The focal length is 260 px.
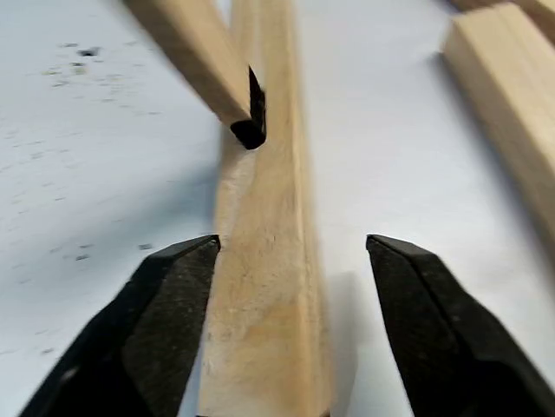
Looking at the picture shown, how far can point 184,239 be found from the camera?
0.388ft

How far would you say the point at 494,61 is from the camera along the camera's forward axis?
0.407 ft

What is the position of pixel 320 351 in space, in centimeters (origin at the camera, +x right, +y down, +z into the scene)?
(1.3, 4.5, 9.4)

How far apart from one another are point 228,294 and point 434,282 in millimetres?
64

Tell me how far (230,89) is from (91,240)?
9.1 cm

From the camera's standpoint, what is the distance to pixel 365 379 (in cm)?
9.2

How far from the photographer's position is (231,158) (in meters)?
0.116

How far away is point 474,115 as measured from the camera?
0.457 ft

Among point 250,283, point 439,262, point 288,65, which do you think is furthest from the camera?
point 288,65

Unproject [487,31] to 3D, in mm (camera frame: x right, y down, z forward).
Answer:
(101, -96, 129)

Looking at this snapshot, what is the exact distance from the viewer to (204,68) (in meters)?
0.080

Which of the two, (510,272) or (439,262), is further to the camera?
(510,272)

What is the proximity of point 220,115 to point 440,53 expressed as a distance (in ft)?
0.493

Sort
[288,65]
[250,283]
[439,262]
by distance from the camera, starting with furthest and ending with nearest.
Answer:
[288,65] > [250,283] > [439,262]

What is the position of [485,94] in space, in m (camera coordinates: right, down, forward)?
(0.100, -0.065, 0.131)

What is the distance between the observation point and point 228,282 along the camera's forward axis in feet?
0.312

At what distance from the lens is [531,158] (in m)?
0.112

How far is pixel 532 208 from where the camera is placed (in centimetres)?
11.6

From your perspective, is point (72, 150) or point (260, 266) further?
point (72, 150)

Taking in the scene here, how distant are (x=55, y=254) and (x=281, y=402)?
0.115 metres

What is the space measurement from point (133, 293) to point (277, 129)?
84mm

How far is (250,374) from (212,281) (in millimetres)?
34
